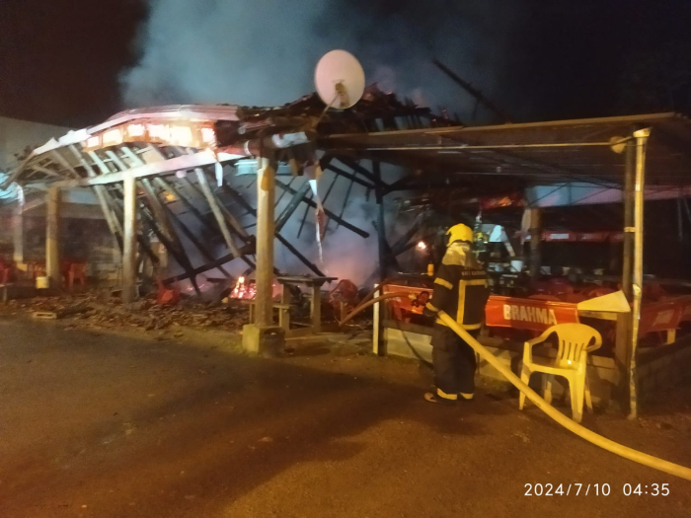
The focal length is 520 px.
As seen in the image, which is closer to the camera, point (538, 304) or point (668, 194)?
point (538, 304)

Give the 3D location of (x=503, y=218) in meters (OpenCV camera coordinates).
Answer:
(3.65, -0.93, 11.92)

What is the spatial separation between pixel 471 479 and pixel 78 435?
3.48 metres

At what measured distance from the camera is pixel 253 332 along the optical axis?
777cm

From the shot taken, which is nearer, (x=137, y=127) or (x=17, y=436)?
(x=17, y=436)

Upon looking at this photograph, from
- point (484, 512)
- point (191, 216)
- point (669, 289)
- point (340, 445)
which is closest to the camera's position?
point (484, 512)

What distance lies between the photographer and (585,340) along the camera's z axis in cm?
520

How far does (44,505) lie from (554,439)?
412 cm

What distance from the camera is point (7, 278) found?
14.9 m

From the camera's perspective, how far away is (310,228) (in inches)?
539

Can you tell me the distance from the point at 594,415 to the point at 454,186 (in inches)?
263

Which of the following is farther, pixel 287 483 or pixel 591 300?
pixel 591 300

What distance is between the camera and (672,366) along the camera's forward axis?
252 inches

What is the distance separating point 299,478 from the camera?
391 centimetres

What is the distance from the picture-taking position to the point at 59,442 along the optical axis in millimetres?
4551

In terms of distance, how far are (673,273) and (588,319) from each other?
7.16 meters

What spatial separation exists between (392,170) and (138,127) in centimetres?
635

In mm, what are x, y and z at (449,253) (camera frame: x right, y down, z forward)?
(1140, -65, 5660)

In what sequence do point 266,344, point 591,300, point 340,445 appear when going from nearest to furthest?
point 340,445 → point 591,300 → point 266,344

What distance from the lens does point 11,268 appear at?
15.2 m

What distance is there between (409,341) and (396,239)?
568 centimetres

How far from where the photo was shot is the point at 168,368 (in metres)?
7.00

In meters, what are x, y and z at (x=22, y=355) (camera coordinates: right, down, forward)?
(-4.84, 1.45, 7.75)
